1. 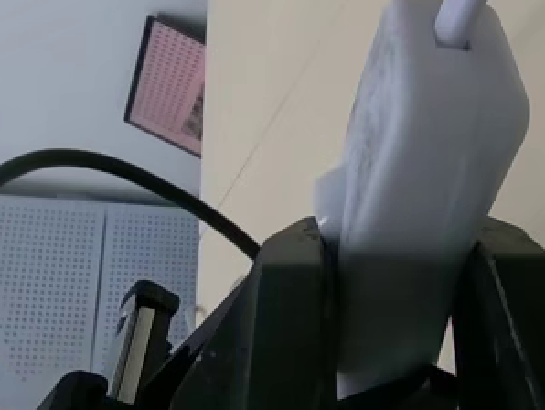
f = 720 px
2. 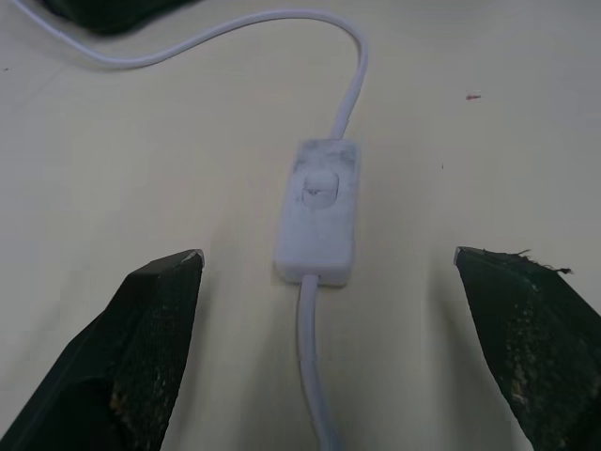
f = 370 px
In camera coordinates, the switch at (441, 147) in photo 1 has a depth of 0.070 m.
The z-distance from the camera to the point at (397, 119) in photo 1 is 0.070 m.
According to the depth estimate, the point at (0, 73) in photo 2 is 0.225 m from the camera.
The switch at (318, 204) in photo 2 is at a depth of 0.123 m.
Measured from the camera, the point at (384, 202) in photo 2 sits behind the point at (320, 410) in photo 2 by 0.036 m.
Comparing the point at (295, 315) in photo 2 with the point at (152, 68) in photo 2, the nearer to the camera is the point at (295, 315) in photo 2.
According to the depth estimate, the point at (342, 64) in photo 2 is 0.189 m from the camera.
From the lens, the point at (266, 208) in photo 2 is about 0.140 m away.
